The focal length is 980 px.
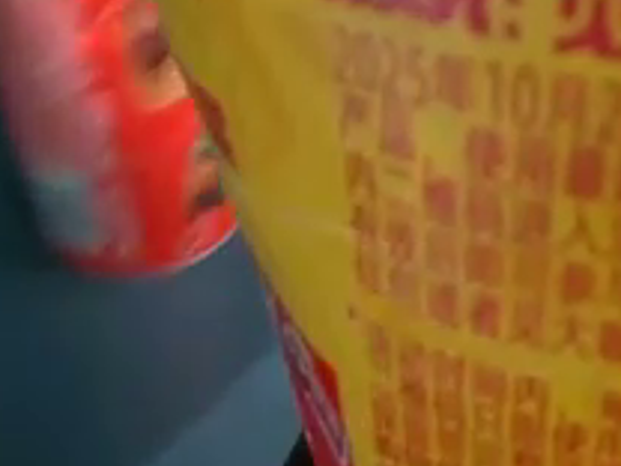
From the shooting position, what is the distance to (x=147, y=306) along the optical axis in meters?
0.319

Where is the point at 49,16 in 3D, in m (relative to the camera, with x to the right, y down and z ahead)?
(-0.062, -0.052, 0.265)

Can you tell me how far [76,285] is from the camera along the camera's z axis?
1.064 ft

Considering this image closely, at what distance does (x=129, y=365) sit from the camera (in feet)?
0.996

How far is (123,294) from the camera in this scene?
1.058 ft

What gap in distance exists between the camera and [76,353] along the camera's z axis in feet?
1.003

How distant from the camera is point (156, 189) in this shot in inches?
12.03

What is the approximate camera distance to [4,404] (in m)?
0.292

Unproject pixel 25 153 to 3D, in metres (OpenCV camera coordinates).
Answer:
(-0.078, -0.021, 0.299)

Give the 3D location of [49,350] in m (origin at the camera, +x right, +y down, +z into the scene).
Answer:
(-0.075, 0.036, 0.306)

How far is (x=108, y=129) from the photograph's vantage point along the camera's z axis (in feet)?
0.945

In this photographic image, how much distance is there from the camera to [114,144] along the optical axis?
0.291 metres
